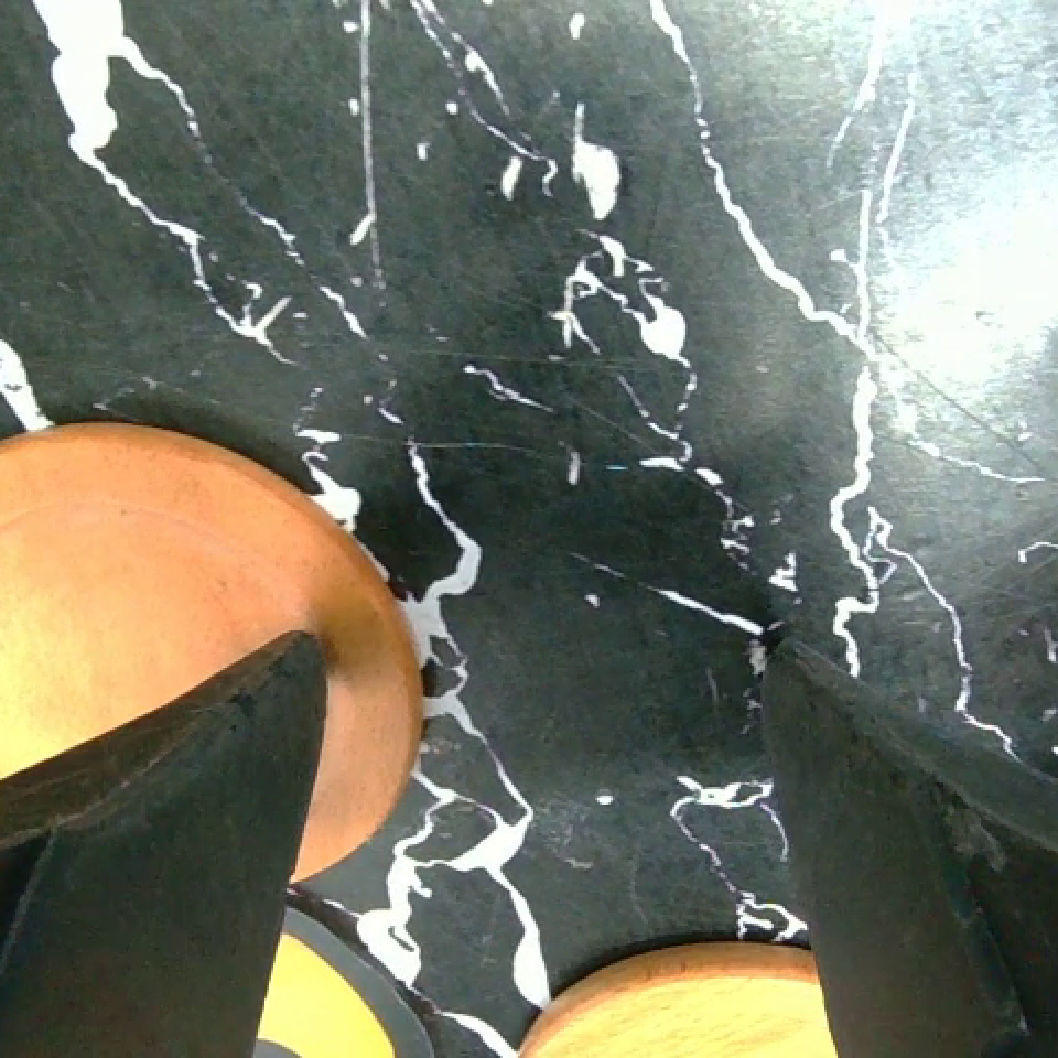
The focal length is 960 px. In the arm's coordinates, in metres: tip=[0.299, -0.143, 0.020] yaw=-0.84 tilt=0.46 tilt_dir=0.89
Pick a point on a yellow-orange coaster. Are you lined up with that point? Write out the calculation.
Yellow-orange coaster: at (109, 556)
Where the gripper would land: (542, 638)
Gap right in the picture ~ -0.067 m
Gap up in the picture ~ 0.015 m
Picture right, in the arm's axes = (cos(yaw), sin(yaw)) = (cos(-0.84), sin(-0.84)) = (0.667, -0.745)
Picture up, in the arm's axes = (-sin(yaw), cos(yaw)) = (0.745, 0.667)
Move = gap right * picture right + gap up * picture up = -0.067 * (0.667, -0.745) + 0.015 * (0.745, 0.667) = (-0.034, 0.060) m
New position = tip + move = (0.299, -0.143) + (-0.034, 0.060) = (0.265, -0.083) m
Distance to move = sqrt((-0.034)**2 + 0.060**2) = 0.069 m
Lined up (within 0.02 m)? 0.069 >= 0.02, so no
